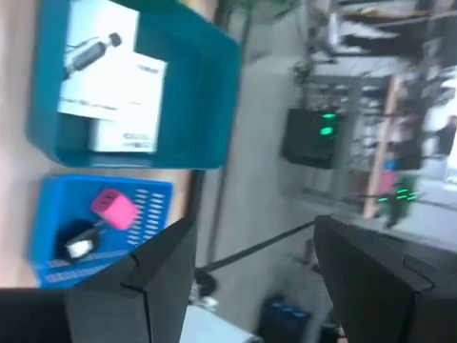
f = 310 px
The horizontal offset in the image from the tool tip to the pink-red block located at (113, 209) is 0.142 metres left.
Depth-wise, along the approach, the pink-red block located at (113, 209) lies in front of the fingers by 0.223 metres.
